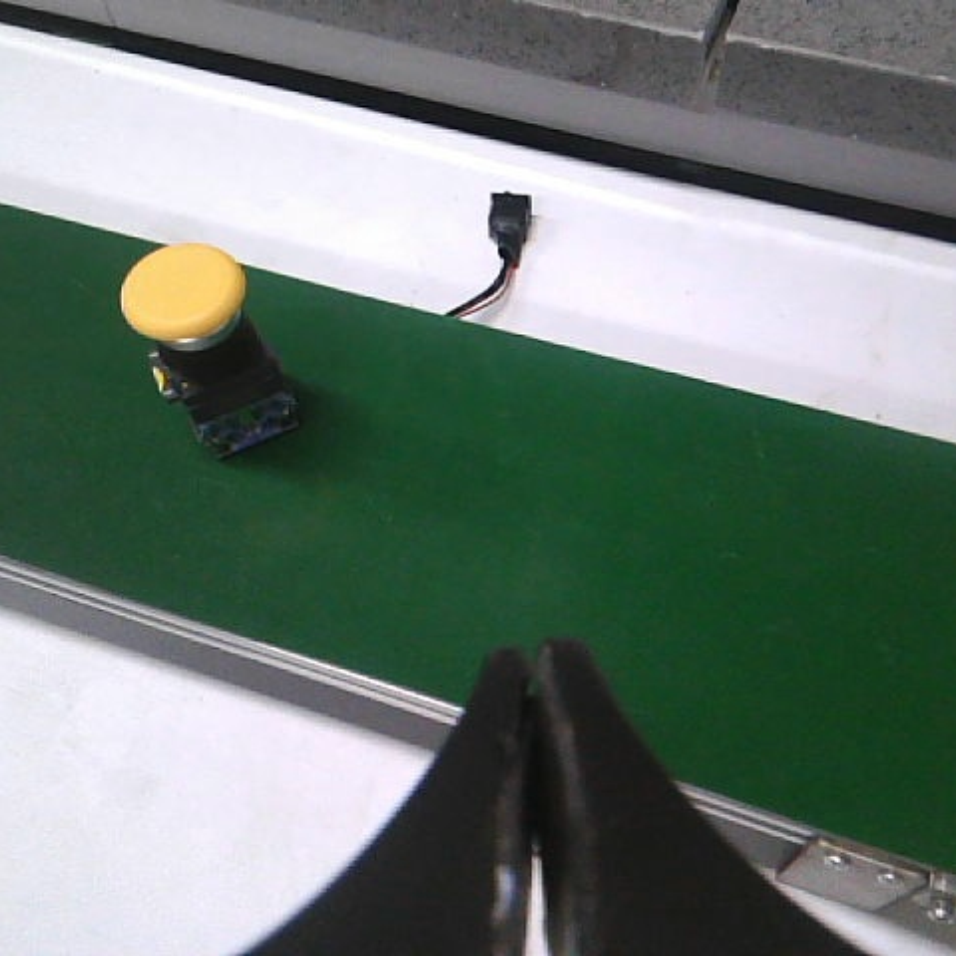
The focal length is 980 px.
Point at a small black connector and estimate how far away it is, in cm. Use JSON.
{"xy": [508, 208], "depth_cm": 49.8}
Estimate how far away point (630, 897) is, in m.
0.07
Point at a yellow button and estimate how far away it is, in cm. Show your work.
Location: (186, 289)
Edge pixels: (123, 299), (245, 284)
Size in pixels = √((245 - 123)² + (299 - 284)²) = 123 px
Physical size ≈ 3.7 cm
Distance from the camera = focal length × physical size / size in pixels = 980 × 3.7 / 123 = 29.5 cm
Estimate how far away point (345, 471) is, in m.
0.36
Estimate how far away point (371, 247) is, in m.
0.51
